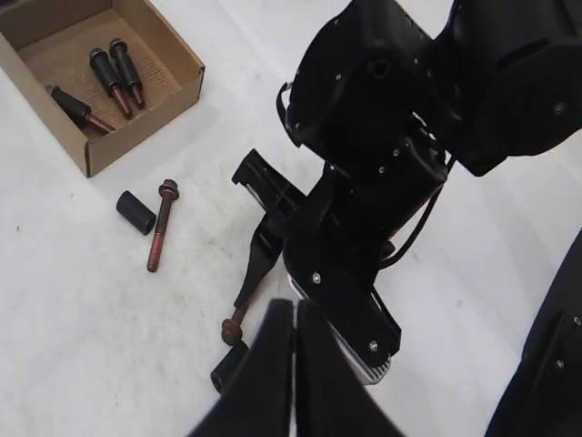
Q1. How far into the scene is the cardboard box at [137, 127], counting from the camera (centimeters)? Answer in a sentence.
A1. Judging by eye, the cardboard box at [137, 127] is 37.7 cm from the camera.

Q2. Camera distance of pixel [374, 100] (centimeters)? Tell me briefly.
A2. Pixel [374, 100] appears at a camera distance of 21.6 cm.

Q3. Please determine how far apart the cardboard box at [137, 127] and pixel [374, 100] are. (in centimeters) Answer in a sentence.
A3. The segment joining the cardboard box at [137, 127] and pixel [374, 100] has a length of 23.3 cm.

